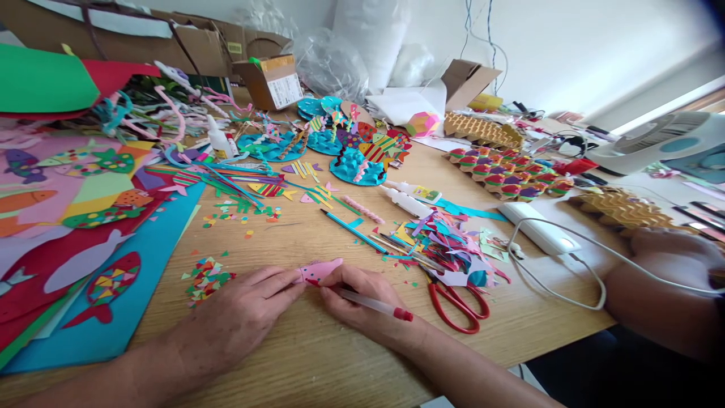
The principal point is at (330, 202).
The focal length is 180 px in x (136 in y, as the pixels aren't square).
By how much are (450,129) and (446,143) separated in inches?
3.40

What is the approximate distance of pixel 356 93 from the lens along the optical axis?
25.13 inches

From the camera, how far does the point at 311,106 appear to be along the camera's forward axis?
0.538 m

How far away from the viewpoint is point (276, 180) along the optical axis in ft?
1.087

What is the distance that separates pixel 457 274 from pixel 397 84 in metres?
0.989

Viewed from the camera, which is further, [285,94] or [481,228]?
[285,94]

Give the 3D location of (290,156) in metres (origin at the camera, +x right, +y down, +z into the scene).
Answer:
(-0.089, -0.135, 0.392)

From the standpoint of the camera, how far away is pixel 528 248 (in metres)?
0.349

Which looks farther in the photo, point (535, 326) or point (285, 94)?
point (285, 94)

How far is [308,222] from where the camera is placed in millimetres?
288

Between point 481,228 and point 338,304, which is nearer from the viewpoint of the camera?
point 338,304

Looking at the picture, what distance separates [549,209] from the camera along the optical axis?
1.520ft

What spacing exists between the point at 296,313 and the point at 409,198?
289 millimetres

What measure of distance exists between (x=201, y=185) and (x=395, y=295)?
1.134ft

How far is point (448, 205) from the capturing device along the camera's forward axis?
0.378 meters

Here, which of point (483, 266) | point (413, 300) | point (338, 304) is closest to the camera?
point (338, 304)

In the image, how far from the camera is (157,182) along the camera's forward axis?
27.2 centimetres

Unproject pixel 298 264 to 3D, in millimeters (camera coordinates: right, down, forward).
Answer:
(-44, 109, 239)

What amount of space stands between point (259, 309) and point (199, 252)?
13.8cm

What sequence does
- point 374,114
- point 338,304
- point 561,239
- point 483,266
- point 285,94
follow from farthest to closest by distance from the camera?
point 374,114, point 285,94, point 561,239, point 483,266, point 338,304

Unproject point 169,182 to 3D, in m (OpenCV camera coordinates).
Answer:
(-0.254, -0.043, 0.278)

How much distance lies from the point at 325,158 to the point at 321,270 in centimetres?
31.3

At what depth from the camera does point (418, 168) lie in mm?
486
